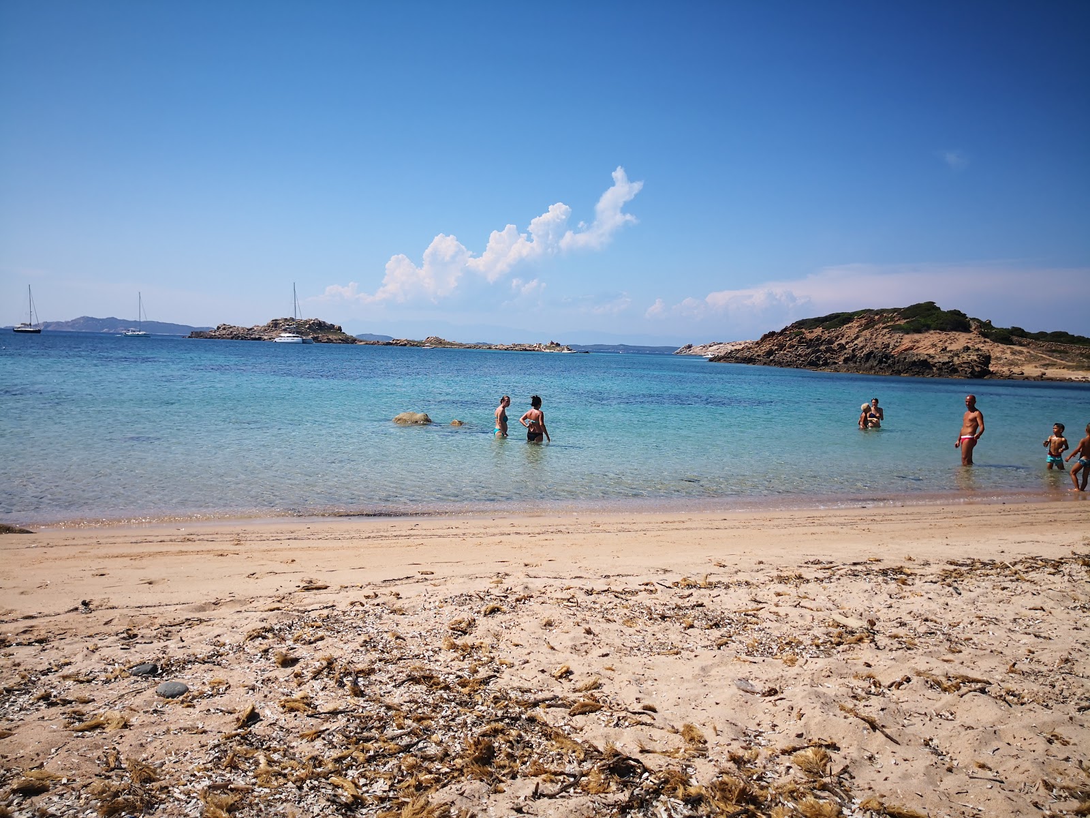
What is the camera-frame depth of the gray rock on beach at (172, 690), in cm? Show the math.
Edge pixels: (156, 689), (189, 689)
Physical span across the line of sight ~ 22.9 cm
Span in the image = 189 - 156 = 33 px
Focal length ~ 580 px
Depth = focal length * physical span / span in the image = 580 * 22.9 / 33 = 402.5 cm
